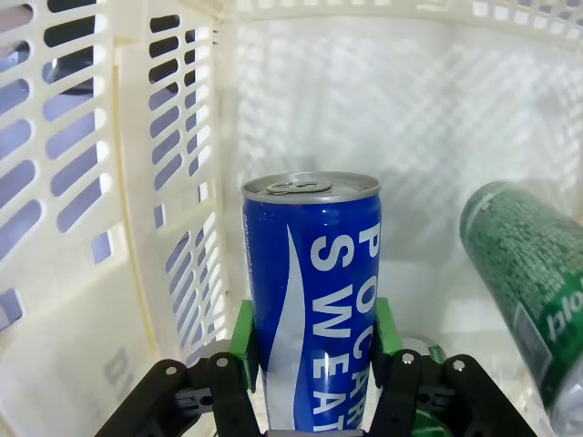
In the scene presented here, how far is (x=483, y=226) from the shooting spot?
139 mm

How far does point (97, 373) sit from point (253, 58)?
17.1cm

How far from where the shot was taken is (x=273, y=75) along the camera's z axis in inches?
6.74

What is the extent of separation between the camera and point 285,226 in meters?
0.101

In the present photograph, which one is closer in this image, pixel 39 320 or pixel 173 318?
pixel 39 320

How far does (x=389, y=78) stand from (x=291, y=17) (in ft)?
0.209

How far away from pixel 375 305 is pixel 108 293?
0.329 ft

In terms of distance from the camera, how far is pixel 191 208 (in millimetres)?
166

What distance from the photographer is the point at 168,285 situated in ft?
0.478

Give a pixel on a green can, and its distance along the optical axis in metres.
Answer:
(528, 272), 0.090 metres

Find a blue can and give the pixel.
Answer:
(314,300)

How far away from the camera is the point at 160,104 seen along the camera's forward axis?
0.416ft

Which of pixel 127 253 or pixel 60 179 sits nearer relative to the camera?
pixel 60 179

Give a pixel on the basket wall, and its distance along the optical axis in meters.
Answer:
(409, 118), 0.164 meters

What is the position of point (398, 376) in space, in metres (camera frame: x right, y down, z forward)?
(0.033, 0.046, 0.090)

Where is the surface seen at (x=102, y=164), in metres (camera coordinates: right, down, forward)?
(-0.063, -0.020, 0.097)

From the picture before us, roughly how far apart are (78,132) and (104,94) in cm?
1.8

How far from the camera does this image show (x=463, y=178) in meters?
0.167

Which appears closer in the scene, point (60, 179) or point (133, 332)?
point (60, 179)

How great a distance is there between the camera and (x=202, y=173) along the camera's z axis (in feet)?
0.573
